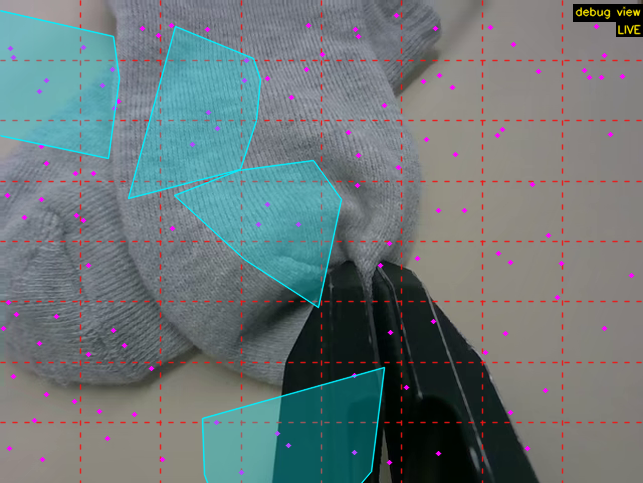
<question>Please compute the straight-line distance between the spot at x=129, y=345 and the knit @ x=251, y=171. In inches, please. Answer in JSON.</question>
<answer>{"answer_in": 2.0}</answer>
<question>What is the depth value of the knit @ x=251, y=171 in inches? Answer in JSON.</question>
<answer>{"answer_in": 3.9}</answer>
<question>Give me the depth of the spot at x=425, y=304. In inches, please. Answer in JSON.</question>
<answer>{"answer_in": 2.9}</answer>
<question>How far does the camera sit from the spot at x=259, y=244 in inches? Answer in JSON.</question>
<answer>{"answer_in": 3.5}</answer>
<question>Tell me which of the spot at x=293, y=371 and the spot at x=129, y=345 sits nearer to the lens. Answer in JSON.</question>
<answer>{"answer": "spot at x=293, y=371"}</answer>
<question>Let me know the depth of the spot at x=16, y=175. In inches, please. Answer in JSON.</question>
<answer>{"answer_in": 4.2}</answer>
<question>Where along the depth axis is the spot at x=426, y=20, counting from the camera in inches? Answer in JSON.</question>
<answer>{"answer_in": 4.7}</answer>
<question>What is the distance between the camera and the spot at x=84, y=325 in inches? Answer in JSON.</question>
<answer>{"answer_in": 3.5}</answer>
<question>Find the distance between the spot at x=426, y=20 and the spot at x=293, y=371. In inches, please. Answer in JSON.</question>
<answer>{"answer_in": 4.4}</answer>
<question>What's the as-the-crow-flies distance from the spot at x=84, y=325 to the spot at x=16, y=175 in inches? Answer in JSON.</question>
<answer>{"answer_in": 2.0}</answer>
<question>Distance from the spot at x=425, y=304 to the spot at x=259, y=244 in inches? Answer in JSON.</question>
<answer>{"answer_in": 1.5}</answer>
